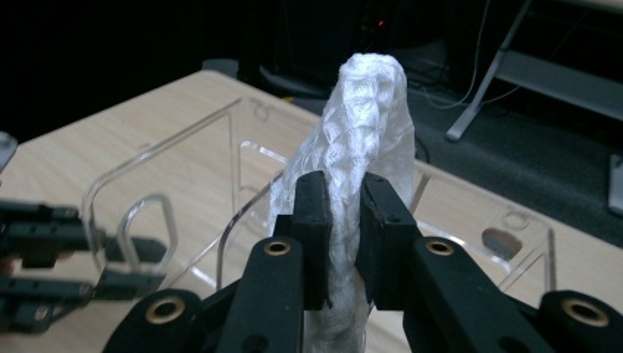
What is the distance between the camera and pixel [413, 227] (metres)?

0.073 metres

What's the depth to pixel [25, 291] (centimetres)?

17.2 centimetres

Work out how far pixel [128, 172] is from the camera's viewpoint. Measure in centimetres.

19.0 centimetres

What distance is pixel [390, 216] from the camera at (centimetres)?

7.6 centimetres

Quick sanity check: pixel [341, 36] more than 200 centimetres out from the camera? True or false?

false

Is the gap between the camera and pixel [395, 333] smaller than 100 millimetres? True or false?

false

